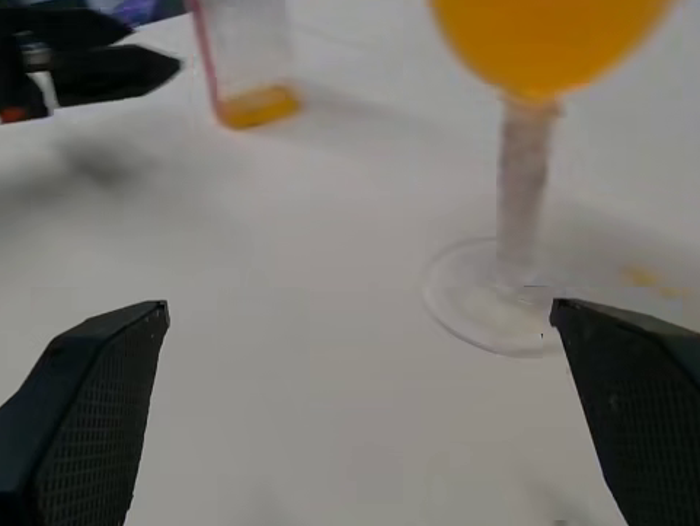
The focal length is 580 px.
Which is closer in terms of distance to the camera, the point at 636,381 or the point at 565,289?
the point at 636,381

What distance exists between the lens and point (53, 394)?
64 millimetres

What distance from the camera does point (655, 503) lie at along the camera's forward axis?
7.6 cm

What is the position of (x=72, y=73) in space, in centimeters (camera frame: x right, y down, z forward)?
(-15.6, -10.6, 30.8)

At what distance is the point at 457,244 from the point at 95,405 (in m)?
0.20

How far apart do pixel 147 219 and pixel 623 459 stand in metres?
0.25

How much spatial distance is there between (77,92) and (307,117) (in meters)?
0.14

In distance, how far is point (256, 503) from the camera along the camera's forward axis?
15.7 cm

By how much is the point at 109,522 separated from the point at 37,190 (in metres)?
0.30

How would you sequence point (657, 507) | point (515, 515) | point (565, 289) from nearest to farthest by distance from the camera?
point (657, 507) < point (515, 515) < point (565, 289)

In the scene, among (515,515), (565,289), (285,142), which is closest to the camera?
(515,515)

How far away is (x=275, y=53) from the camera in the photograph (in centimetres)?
36.0

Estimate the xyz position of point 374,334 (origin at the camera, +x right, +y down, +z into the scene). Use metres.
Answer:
(0.009, 0.026, 0.210)

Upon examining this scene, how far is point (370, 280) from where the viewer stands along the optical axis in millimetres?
234

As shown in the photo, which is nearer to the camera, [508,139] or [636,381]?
[636,381]

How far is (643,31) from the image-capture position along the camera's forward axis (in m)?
0.14

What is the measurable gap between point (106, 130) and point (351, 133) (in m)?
0.17

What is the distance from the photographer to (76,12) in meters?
0.30

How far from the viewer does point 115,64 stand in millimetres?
325

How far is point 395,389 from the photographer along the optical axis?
0.623 ft

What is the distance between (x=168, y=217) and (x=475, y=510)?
0.660ft

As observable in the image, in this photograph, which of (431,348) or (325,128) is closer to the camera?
(431,348)

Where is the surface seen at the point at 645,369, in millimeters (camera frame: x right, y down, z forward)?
(39, 14, 79)
